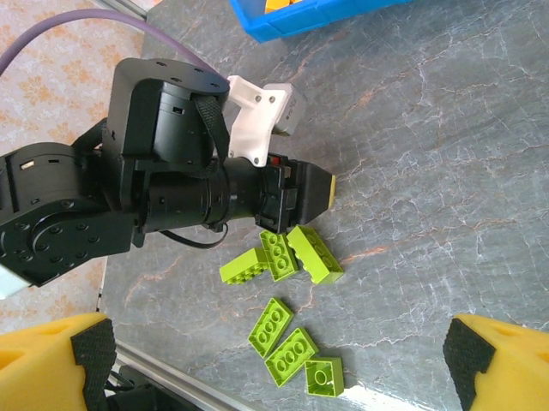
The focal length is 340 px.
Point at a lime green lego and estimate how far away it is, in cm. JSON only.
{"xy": [298, 347], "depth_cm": 36.2}
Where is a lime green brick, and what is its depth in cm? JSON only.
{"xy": [275, 318], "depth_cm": 38.6}
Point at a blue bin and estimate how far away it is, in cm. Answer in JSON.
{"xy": [307, 14], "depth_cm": 38.6}
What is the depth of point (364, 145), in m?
0.363
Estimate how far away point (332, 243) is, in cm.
36.7
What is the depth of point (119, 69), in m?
0.202
